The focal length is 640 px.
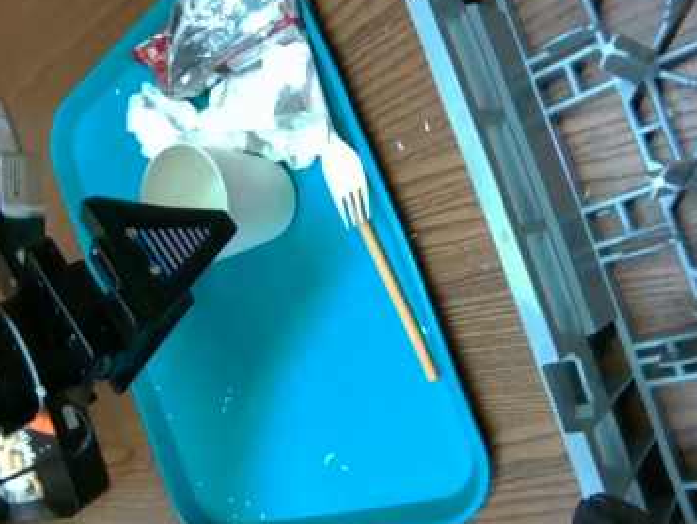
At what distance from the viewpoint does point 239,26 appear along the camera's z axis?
409 mm

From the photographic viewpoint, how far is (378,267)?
0.408m

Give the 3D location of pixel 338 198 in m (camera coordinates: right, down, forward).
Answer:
(-0.008, -0.039, 0.406)

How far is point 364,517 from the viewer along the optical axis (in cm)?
44.2

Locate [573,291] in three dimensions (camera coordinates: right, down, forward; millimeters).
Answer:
(97, 13, 295)

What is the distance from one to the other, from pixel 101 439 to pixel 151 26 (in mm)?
395

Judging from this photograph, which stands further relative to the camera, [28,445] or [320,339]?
[28,445]

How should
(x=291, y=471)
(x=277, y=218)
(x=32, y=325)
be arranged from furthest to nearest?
(x=291, y=471)
(x=277, y=218)
(x=32, y=325)

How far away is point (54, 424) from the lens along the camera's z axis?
59.5 cm

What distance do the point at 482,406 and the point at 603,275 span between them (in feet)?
0.366

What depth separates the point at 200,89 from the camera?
44.3 cm

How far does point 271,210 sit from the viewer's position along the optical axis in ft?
1.346

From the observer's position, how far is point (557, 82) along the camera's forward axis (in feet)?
1.098

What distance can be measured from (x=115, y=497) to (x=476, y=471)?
40.0 centimetres

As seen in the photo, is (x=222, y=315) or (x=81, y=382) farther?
(x=222, y=315)

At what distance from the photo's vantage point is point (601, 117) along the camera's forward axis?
12.95 inches

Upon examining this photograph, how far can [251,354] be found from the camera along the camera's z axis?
1.576 feet

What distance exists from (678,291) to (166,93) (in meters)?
0.339

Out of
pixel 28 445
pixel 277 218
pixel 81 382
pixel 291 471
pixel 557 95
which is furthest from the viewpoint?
pixel 28 445

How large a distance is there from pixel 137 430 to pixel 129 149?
259mm

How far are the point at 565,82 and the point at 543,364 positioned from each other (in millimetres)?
147

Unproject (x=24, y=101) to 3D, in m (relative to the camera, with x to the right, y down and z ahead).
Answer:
(-0.320, -0.159, 0.604)

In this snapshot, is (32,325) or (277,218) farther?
(277,218)
